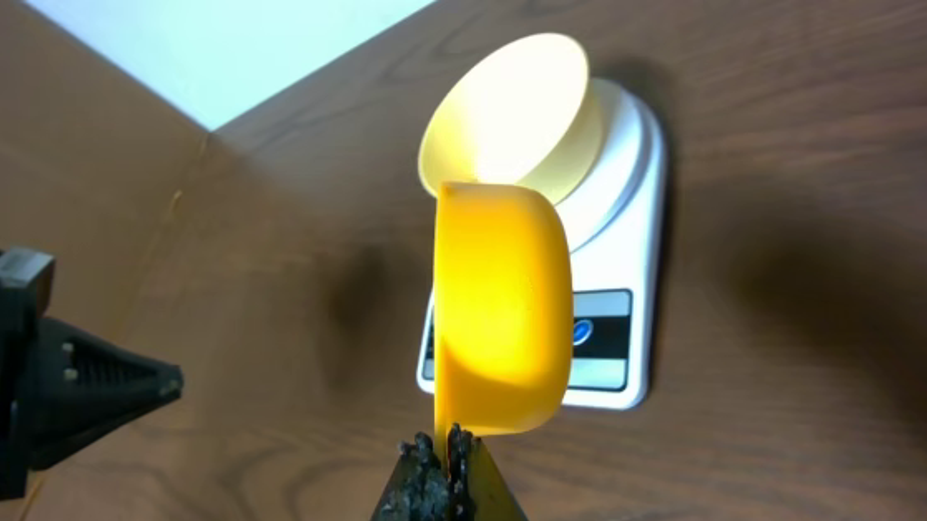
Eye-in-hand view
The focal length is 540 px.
**Looking at the picture, what's the actual width of the bright yellow scoop located at x=503, y=259?**
0.029 m

**Pick the nearer of the bright yellow scoop located at x=503, y=259 and the pale-yellow bowl located at x=513, y=133.**
the bright yellow scoop

**What is the maximum extent of the bright yellow scoop located at x=503, y=259?**
0.055 m

